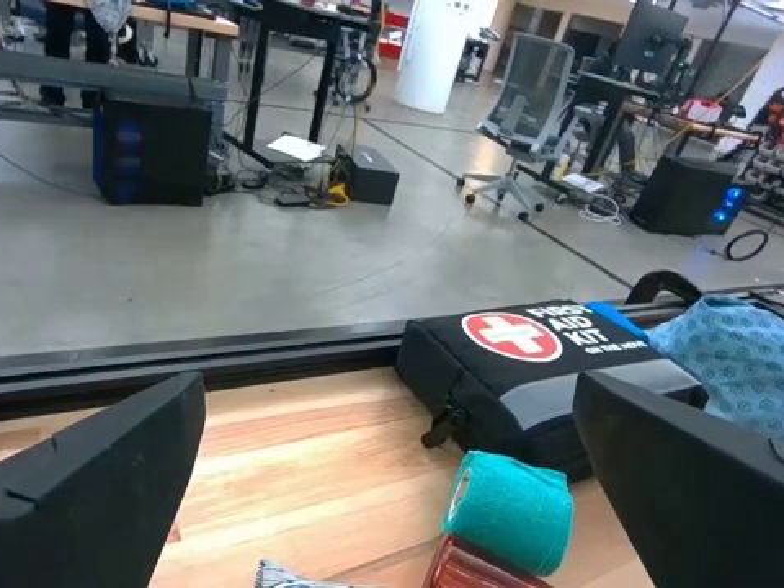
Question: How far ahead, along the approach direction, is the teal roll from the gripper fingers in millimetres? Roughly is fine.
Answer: 104

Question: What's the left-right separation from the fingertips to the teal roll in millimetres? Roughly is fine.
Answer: right 68

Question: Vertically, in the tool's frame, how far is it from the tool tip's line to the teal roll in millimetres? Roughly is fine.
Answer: down 127

